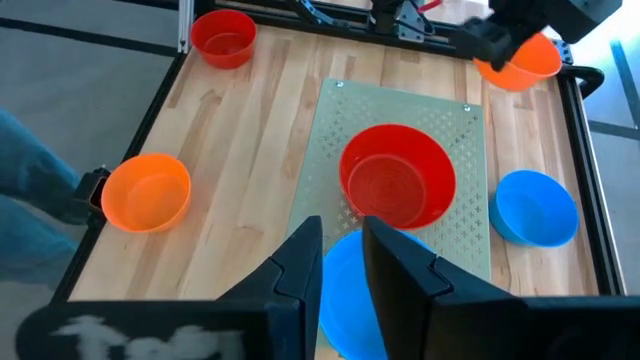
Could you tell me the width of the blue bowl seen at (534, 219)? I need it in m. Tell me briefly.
My estimate is 0.122 m.

